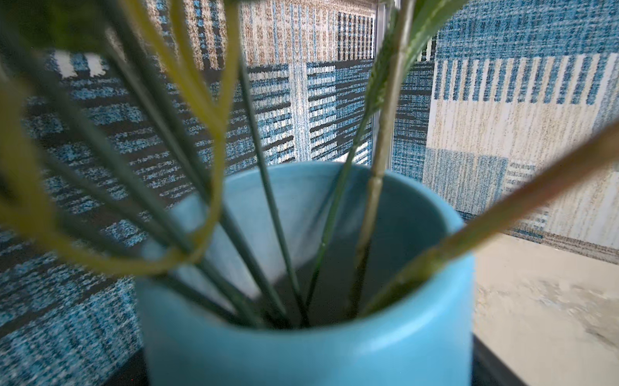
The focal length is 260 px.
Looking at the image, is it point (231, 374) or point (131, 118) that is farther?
point (131, 118)

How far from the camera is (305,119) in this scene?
0.348 meters

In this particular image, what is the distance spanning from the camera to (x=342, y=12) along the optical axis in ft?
1.177

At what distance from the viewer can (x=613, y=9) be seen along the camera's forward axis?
11.55 inches

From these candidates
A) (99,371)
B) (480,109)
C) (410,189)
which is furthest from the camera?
(480,109)

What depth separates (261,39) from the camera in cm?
26.4

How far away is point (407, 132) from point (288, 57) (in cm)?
30.2

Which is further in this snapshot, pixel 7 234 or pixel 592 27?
pixel 592 27

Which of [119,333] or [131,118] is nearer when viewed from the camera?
[131,118]

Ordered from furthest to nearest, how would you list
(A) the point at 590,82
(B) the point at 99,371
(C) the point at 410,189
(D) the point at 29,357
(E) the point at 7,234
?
1. (A) the point at 590,82
2. (B) the point at 99,371
3. (D) the point at 29,357
4. (E) the point at 7,234
5. (C) the point at 410,189

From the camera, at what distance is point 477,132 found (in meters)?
0.432

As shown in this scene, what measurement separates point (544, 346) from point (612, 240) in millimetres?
261

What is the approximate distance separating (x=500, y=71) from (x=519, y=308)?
1.024ft

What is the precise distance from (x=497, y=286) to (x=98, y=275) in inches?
16.00

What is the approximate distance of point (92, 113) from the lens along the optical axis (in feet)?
0.569

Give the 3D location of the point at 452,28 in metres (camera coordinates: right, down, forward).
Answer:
(0.231, -0.248, 0.396)

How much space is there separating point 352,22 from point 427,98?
0.187 metres

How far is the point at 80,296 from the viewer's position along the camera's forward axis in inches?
7.63

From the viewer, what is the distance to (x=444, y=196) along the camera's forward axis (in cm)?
50.8

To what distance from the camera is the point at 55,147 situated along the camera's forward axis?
0.164 m

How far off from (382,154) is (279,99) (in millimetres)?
251

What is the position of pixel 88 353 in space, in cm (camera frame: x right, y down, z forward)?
(-16.4, 11.1, 20.6)

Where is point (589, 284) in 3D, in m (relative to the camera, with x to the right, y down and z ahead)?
(0.336, 0.101, 0.315)
